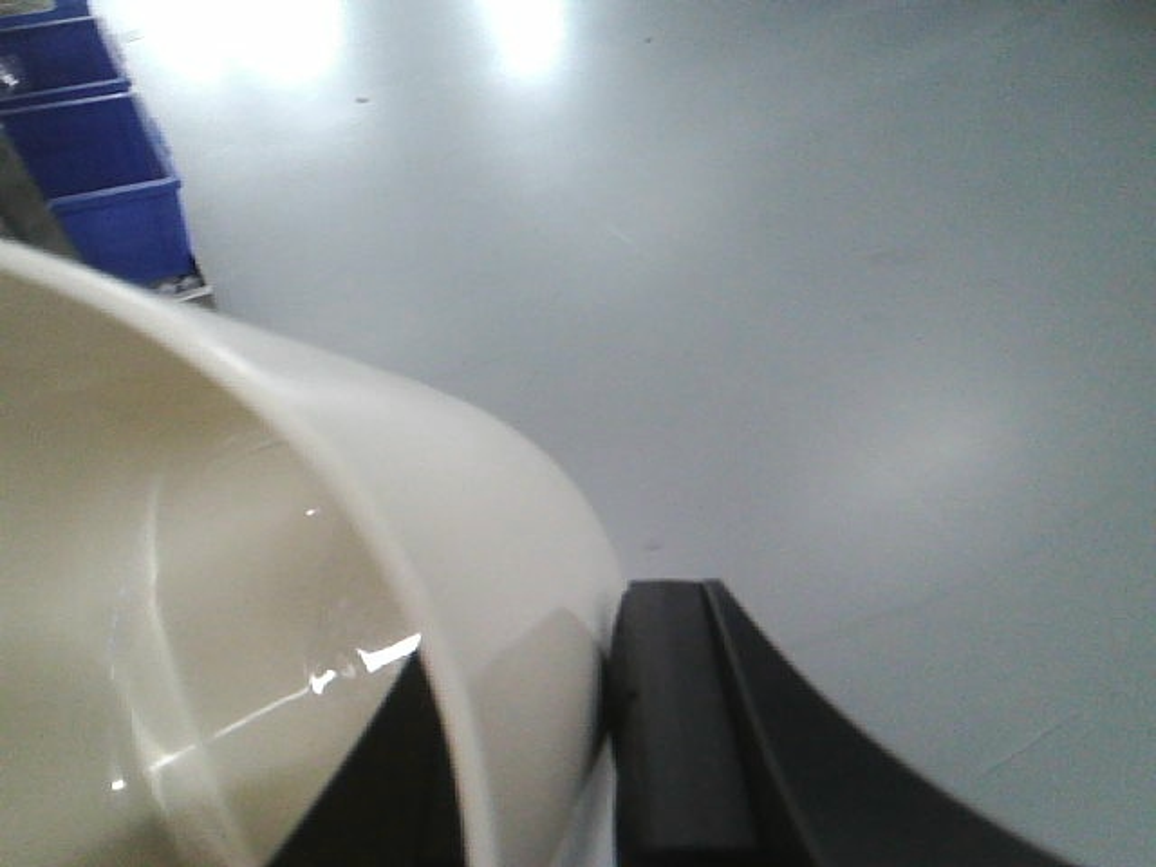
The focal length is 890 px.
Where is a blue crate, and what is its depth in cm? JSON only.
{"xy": [98, 161], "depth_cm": 147.7}
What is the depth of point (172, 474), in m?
0.167
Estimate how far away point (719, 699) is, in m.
0.101
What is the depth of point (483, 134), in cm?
203.9
